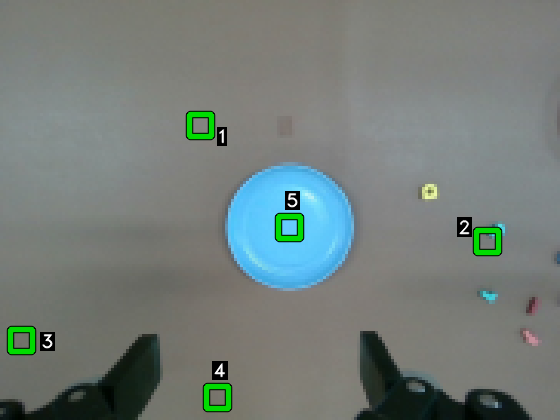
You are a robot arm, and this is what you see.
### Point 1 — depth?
It's about 0.534 m away.

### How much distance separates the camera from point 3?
Depth: 0.566 m.

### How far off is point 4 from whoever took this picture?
Roughly 0.583 m from the viewpoint.

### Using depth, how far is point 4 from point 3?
roughly 0.343 m

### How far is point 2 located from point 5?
0.332 m

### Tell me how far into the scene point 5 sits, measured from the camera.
About 0.550 m.

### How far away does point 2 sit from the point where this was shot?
0.562 m, roughly.

